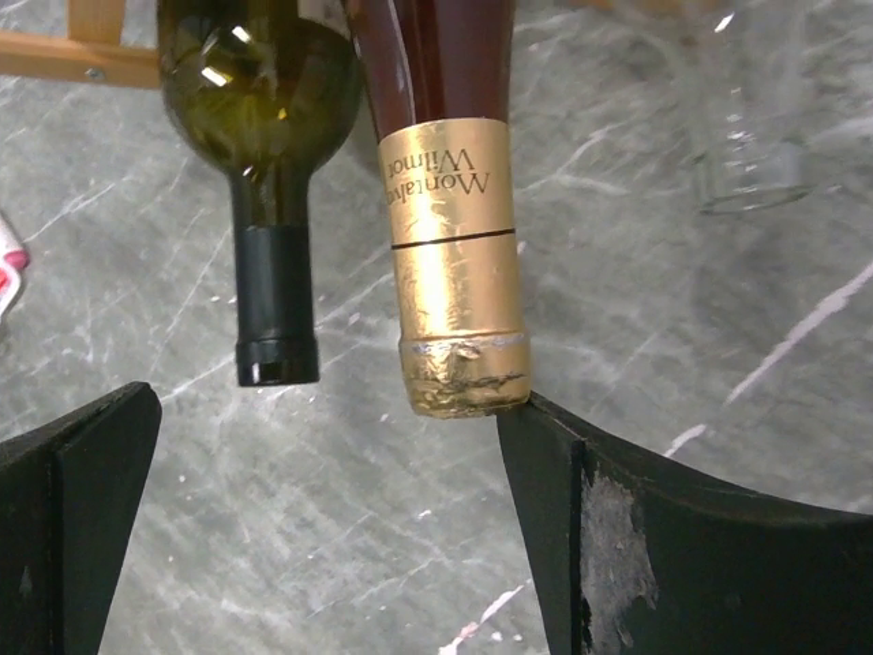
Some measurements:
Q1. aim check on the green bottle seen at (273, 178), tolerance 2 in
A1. yes

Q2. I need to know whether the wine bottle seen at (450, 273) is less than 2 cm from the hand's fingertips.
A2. no

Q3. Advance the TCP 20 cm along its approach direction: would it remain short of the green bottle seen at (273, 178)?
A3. no

